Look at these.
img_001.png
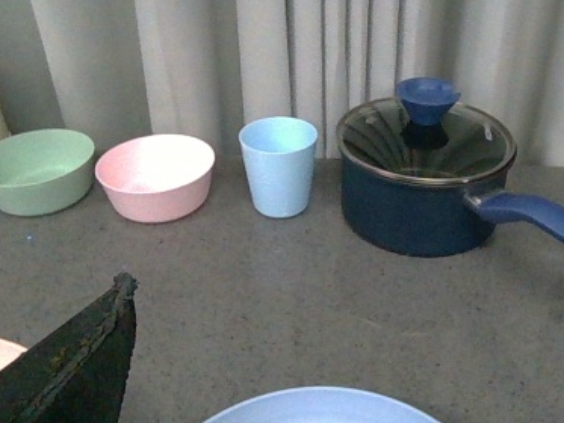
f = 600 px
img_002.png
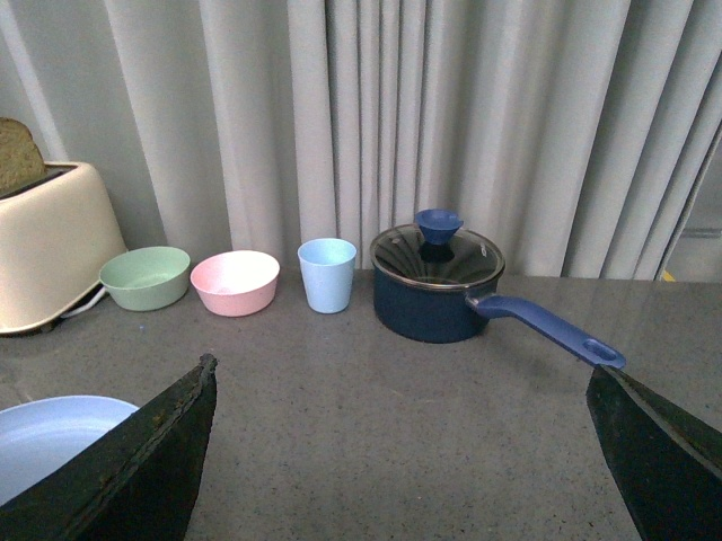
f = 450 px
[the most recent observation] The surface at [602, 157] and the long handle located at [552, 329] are 32.5 centimeters apart.
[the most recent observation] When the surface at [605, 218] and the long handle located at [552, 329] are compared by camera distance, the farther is the surface at [605, 218].
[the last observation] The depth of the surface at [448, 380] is 49.2 centimeters.
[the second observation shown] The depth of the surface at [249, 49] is 55.5 centimeters.
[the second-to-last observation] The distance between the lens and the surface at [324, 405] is 39.0 centimeters.
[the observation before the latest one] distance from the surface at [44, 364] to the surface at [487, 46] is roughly 61.1 centimeters
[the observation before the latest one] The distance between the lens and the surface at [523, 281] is 51.2 centimeters.
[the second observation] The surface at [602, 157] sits 60.5 centimeters from the camera.
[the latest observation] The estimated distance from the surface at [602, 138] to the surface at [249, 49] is 47.3 centimeters.
